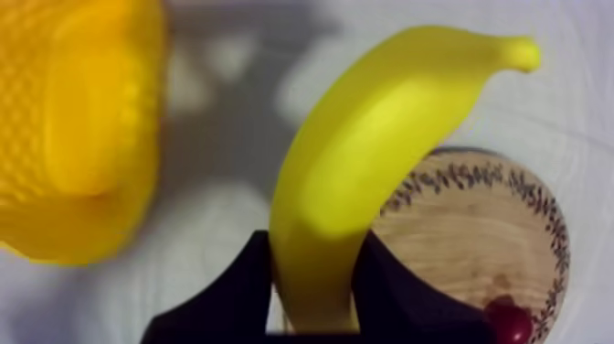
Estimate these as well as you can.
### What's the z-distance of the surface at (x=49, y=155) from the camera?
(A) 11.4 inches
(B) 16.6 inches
(A)

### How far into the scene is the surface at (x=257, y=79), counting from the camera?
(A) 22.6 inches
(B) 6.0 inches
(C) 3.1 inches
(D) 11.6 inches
(D)

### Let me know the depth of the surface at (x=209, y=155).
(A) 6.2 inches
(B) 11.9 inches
(B)

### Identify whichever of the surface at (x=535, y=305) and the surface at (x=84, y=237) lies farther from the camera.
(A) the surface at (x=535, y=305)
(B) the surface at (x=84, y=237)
(A)

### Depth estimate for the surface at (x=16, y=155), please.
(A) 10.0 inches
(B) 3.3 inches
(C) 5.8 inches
(A)

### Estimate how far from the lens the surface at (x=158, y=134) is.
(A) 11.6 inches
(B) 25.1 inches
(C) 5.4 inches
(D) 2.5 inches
(A)

